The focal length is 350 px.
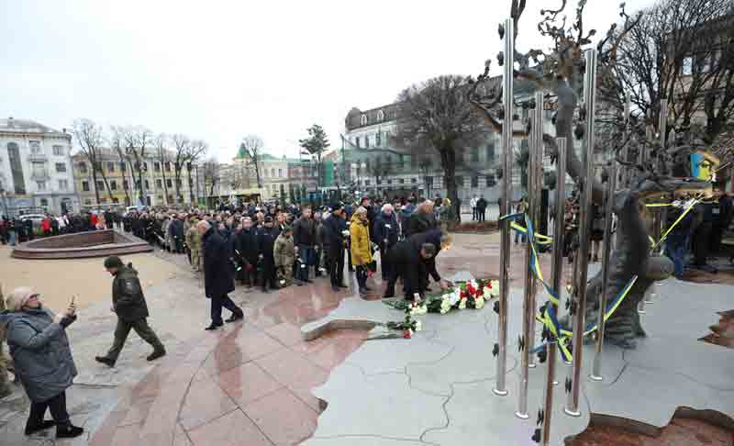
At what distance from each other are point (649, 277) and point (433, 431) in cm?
307

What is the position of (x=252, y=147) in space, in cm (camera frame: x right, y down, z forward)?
(-2283, -1513, 6919)

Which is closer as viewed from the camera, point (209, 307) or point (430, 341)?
point (430, 341)

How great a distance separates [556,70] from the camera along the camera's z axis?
303cm

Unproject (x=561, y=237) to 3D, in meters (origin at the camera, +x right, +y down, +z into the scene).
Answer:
(1.47, 0.11, 2.62)

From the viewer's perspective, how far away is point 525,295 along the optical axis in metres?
3.00

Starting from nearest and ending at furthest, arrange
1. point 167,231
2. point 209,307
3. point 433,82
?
point 209,307 → point 167,231 → point 433,82

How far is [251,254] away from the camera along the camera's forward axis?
29.0 feet

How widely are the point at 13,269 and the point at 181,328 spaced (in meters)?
12.7

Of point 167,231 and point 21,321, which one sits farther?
point 167,231

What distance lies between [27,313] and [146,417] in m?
1.66

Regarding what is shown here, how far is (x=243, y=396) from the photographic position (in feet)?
13.6

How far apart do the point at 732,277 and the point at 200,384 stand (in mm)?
10690

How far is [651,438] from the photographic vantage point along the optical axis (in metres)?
2.98

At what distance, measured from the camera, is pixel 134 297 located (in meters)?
5.04

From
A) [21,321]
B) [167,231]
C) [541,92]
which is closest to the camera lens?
[541,92]

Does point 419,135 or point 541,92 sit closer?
point 541,92

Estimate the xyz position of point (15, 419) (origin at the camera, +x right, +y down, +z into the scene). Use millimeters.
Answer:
(-4248, 2376, 4180)

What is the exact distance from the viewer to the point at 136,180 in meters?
67.9

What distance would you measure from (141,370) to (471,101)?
19.1 ft

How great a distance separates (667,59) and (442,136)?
9.72 metres

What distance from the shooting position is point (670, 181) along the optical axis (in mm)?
3512

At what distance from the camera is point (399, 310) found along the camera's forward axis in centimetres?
618
